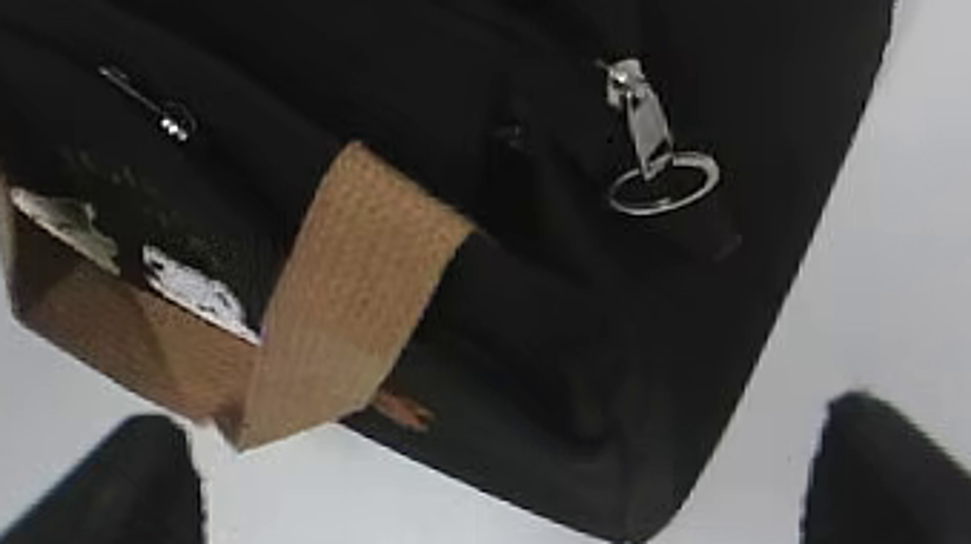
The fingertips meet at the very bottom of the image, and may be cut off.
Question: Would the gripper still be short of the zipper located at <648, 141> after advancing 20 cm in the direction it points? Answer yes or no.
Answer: no

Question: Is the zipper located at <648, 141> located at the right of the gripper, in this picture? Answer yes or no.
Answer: yes

